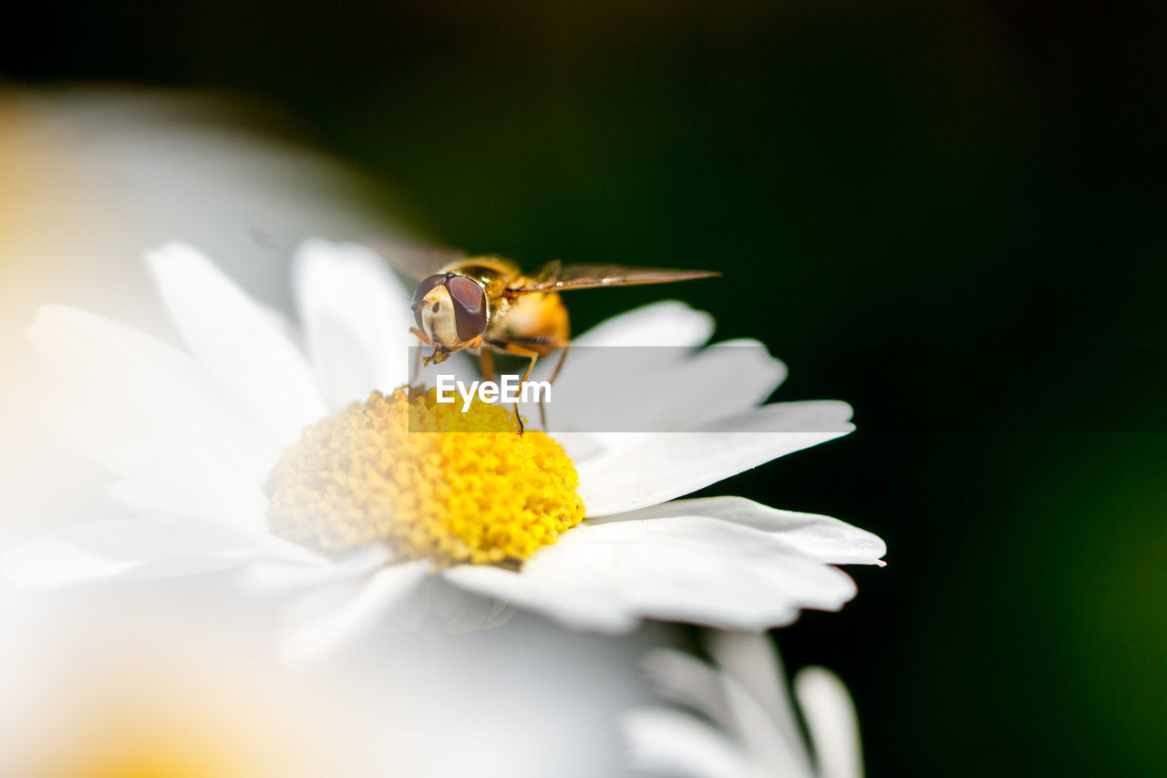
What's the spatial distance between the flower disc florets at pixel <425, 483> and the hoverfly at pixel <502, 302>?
1.6 cm
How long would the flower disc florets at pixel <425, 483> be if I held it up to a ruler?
1.1 cm
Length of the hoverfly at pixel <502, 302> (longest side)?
1.4 cm
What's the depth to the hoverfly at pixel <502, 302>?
6.3 cm
